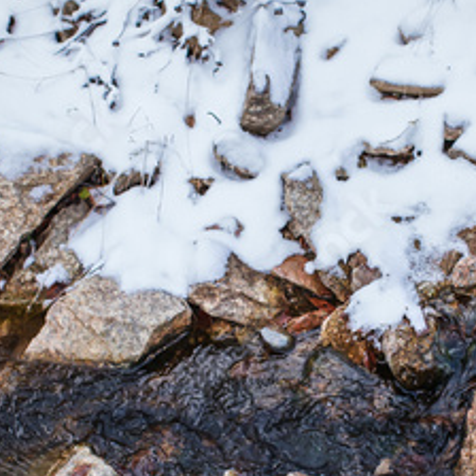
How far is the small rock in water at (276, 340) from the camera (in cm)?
427.3
